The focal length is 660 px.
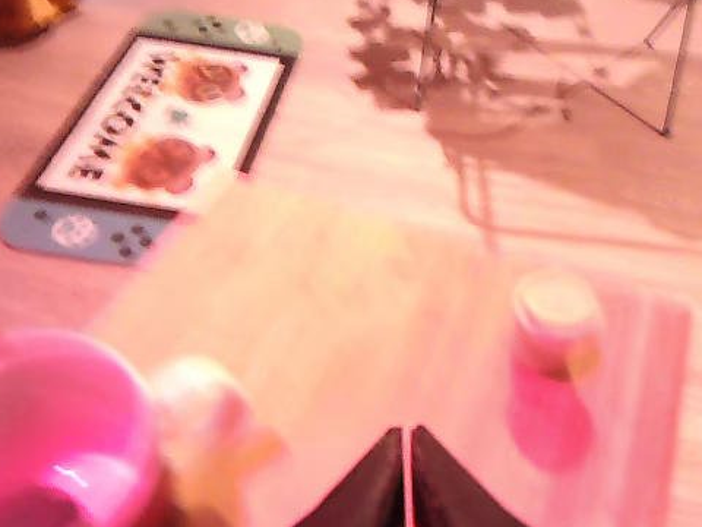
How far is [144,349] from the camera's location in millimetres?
310

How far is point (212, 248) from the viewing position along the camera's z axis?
0.352 metres

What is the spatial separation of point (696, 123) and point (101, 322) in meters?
1.679

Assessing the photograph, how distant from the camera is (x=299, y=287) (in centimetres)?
33.5

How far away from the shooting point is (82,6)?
186.5 centimetres

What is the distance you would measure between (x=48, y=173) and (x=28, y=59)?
44.1 cm

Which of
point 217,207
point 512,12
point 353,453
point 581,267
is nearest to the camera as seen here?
point 353,453

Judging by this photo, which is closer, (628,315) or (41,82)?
(628,315)

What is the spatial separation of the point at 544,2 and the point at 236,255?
6.319 ft

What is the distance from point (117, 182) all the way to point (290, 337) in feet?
3.989

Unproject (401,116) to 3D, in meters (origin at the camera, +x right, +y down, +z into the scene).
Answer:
(0.123, -0.355, 1.615)

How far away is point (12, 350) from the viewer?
0.218 meters

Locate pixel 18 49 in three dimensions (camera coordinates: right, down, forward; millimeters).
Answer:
(-829, -533, 1728)

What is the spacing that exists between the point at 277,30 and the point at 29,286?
3.171 ft

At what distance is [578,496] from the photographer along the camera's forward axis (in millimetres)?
261

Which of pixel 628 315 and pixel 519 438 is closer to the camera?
pixel 519 438

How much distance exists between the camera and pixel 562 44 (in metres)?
1.848

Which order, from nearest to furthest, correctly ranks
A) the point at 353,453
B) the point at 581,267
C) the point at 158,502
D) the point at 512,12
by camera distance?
1. the point at 158,502
2. the point at 353,453
3. the point at 581,267
4. the point at 512,12

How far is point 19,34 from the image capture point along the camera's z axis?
1.740 metres

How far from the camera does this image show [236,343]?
31.2cm

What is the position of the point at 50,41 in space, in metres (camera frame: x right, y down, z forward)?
(-0.761, -0.561, 1.755)

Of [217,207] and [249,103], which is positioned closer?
[217,207]

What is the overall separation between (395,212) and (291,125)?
0.365 metres
